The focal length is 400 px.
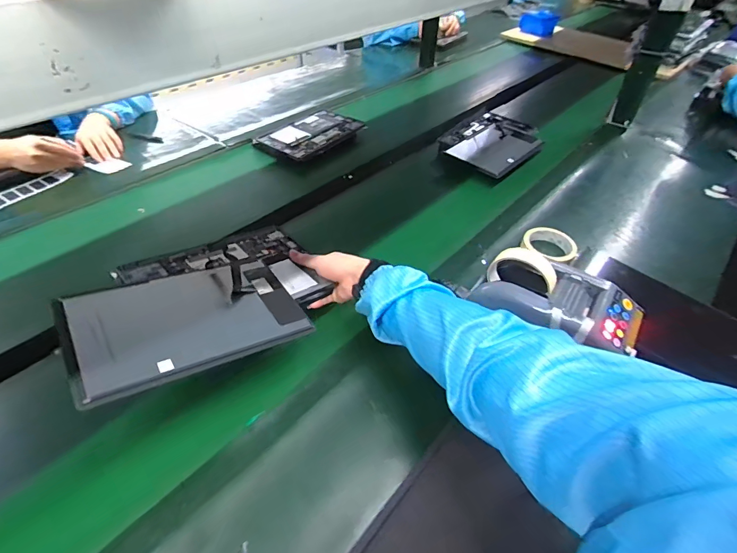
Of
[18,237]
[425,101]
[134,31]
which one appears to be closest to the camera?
[134,31]

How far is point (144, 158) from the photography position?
0.980m

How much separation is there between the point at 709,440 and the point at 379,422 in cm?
36.9

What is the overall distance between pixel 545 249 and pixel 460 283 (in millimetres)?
210

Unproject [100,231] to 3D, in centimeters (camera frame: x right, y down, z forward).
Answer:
(-53.9, -9.2, 80.2)

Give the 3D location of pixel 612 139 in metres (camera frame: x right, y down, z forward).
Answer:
(0.646, -0.363, 1.052)

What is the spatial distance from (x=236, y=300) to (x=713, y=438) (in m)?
0.468

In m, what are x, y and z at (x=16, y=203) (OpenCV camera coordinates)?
(-0.734, -0.151, 0.831)

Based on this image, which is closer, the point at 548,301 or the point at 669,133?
the point at 548,301

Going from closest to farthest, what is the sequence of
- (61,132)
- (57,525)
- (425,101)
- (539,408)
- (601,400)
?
(601,400) → (539,408) → (57,525) → (61,132) → (425,101)

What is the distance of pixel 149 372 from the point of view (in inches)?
15.65

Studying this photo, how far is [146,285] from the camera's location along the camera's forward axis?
495 mm

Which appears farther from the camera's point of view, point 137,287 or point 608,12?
point 608,12

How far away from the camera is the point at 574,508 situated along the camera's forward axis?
0.932 ft

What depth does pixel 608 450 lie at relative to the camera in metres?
0.253

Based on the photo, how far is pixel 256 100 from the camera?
4.424ft

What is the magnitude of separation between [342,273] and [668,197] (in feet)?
2.717

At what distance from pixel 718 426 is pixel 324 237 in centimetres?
72.3

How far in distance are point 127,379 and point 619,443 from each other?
1.355 ft

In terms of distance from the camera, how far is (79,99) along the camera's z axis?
0.677 ft

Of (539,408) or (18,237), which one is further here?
(18,237)

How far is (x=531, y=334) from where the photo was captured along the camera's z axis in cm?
34.2

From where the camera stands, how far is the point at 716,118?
1.200 m
